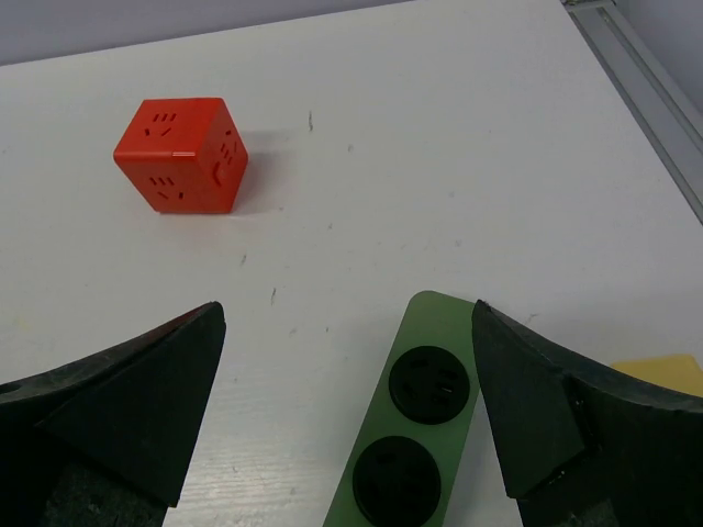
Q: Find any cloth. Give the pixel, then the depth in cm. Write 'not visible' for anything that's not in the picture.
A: not visible
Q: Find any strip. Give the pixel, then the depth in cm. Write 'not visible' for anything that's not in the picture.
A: column 423, row 417, 19 cm
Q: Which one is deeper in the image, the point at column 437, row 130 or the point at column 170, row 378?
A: the point at column 437, row 130
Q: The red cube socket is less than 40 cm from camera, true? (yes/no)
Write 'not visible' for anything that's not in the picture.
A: yes
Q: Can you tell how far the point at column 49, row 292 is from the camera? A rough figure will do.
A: 29 cm
